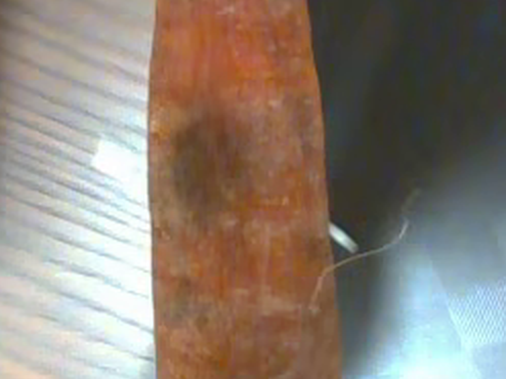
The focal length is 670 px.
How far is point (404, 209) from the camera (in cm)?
11.2
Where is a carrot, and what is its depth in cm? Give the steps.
Pixel: (246, 326)
Opposite edges: (152, 255), (328, 248)
Apparent size = √((328 − 152)² + (255 − 248)²) = 176 px
True size ≈ 2.0 cm
Distance from the camera = focal length × true size / apparent size = 670 × 2.0 / 176 = 7.6 cm
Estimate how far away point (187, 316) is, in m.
0.073
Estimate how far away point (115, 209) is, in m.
0.125
